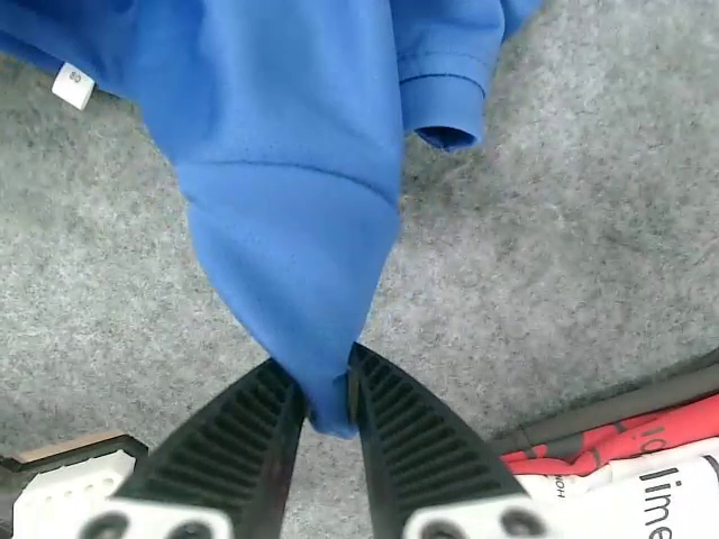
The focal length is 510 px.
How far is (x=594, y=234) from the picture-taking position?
24.2cm

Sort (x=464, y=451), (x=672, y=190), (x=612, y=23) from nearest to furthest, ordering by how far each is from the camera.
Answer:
(x=464, y=451), (x=612, y=23), (x=672, y=190)

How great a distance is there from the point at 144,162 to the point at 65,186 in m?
0.036

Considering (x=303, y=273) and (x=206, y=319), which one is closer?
(x=303, y=273)

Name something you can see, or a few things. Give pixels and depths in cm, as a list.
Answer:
- blue shirt [293, 213]: 12.0 cm

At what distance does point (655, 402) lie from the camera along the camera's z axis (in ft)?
0.846

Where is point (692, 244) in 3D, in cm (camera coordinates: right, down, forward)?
(15.6, -1.3, 24.7)

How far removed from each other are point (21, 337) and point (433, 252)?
19.9cm

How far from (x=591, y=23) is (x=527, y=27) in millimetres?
27

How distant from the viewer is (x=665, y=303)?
257mm

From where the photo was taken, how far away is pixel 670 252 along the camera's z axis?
0.248 m

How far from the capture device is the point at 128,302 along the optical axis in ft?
0.781

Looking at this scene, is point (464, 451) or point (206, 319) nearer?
point (464, 451)

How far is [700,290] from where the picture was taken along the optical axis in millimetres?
256

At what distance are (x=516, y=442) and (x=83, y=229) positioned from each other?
234 mm

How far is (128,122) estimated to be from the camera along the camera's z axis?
8.37 inches

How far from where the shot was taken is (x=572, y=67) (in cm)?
21.7

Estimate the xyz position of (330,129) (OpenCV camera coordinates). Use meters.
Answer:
(-0.010, -0.034, 0.123)
